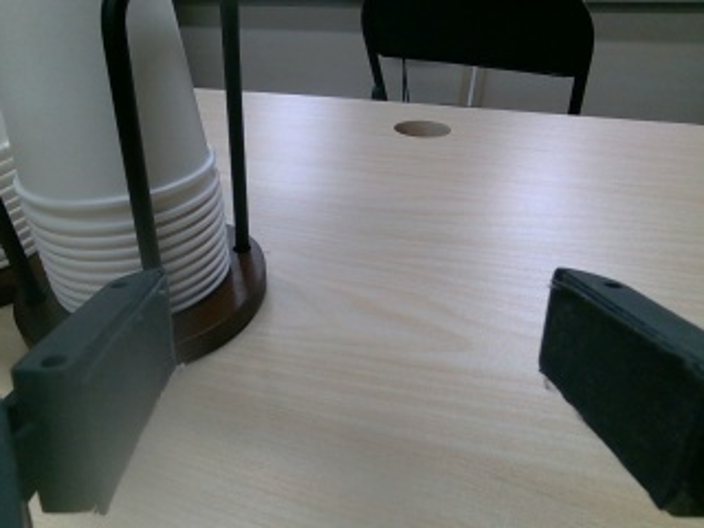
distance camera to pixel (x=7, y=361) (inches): 6.9
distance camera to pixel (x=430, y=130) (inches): 16.8
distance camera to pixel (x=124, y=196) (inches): 6.2
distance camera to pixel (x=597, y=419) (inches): 2.8
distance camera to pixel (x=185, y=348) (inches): 6.9
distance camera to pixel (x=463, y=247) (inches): 10.1
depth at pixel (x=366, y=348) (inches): 7.5
